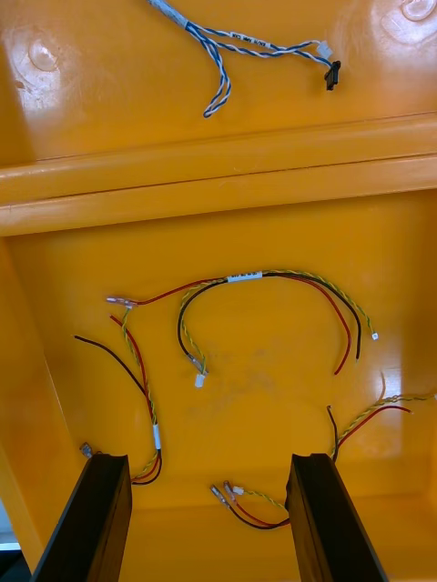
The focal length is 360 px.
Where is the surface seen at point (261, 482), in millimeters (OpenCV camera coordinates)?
(45, 168, 312)

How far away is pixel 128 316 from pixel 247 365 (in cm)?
9.5

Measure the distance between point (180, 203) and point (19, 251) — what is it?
140mm

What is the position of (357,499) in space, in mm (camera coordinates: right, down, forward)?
(131, 187, 318)

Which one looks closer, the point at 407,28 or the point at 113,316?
the point at 407,28

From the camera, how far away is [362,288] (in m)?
0.249

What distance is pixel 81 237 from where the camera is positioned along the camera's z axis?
0.786 feet

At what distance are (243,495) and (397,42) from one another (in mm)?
349

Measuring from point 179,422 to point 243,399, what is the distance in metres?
0.056

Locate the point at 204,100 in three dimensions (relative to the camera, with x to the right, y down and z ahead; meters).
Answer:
(-0.004, -0.112, 0.210)

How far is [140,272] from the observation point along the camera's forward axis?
0.810 ft

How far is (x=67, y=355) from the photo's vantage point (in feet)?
0.890

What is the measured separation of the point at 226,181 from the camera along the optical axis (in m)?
0.165

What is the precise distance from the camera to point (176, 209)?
170 mm

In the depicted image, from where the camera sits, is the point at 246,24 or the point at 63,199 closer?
the point at 63,199

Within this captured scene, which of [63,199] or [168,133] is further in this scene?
[168,133]

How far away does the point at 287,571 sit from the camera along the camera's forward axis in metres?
0.273

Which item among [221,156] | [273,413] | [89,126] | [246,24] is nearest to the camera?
[221,156]

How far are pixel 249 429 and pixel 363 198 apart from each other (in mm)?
195

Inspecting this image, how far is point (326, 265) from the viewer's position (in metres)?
0.243

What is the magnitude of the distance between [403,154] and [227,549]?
1.027 ft

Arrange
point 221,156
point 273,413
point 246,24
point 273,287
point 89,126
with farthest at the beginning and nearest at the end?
point 273,413 > point 273,287 > point 89,126 > point 246,24 > point 221,156

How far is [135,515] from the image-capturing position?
12.84 inches
